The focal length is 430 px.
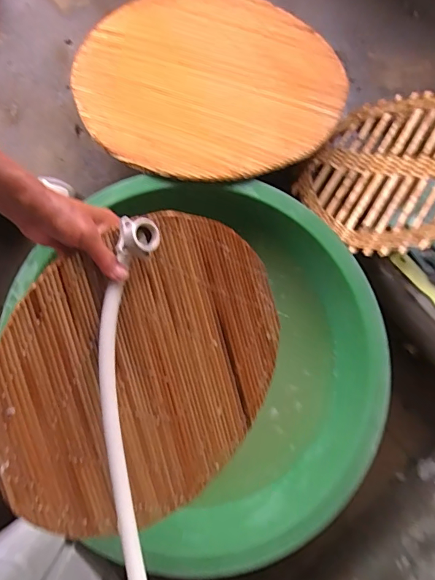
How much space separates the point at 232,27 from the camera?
42.03 inches

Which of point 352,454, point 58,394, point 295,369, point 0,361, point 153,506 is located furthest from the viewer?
point 295,369

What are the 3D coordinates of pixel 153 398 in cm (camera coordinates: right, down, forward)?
(-8.0, 13.1, 54.3)

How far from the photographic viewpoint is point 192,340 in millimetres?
558

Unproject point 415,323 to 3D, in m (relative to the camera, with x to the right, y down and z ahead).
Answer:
(0.410, 0.065, 0.949)

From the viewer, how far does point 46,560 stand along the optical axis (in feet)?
2.377

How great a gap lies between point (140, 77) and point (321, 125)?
0.433 metres

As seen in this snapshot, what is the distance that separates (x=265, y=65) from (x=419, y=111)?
1.260ft

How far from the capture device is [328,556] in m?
0.972

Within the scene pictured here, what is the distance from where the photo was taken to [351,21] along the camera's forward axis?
1.216 metres

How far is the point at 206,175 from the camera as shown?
86.5 centimetres

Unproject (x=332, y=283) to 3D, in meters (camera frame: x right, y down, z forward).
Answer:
(0.239, -0.016, 0.933)

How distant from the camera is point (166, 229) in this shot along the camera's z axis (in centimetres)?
49.2

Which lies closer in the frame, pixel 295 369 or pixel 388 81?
pixel 295 369

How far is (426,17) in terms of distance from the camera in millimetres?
1175

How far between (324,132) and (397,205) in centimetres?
21.9

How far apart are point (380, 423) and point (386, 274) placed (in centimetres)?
29.1

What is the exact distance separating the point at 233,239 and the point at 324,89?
2.103ft

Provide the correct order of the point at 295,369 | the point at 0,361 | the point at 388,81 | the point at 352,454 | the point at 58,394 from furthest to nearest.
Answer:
the point at 388,81, the point at 295,369, the point at 352,454, the point at 58,394, the point at 0,361

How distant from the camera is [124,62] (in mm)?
992

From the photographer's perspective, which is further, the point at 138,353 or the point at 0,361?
the point at 138,353

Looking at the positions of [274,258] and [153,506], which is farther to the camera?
[274,258]

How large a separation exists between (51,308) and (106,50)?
85.6 cm
